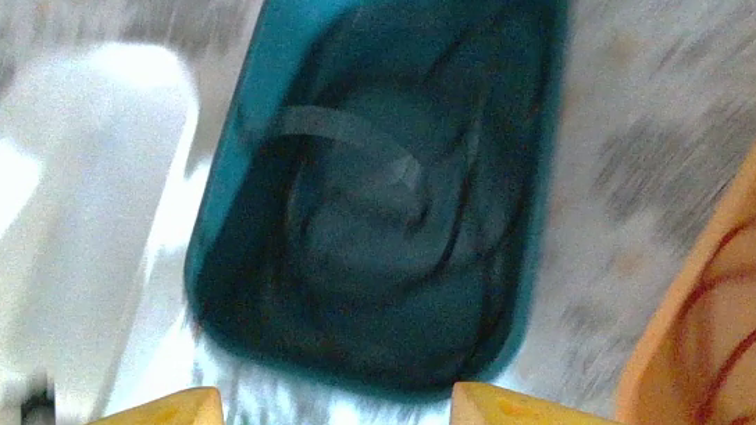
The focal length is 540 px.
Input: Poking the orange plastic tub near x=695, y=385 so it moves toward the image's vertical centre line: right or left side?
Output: right
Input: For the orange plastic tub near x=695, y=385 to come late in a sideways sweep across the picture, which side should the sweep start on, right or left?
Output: left
